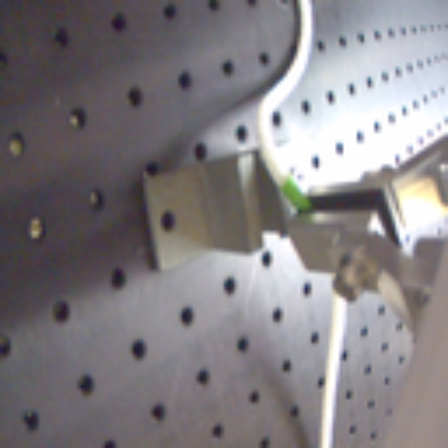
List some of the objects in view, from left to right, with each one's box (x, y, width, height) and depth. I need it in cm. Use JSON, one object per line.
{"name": "perforated metal panel", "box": [0, 0, 448, 448], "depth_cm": 13.8}
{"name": "metal bracket", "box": [144, 154, 143, 116], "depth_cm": 14.7}
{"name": "white cable", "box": [259, 0, 56, 186], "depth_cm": 19.1}

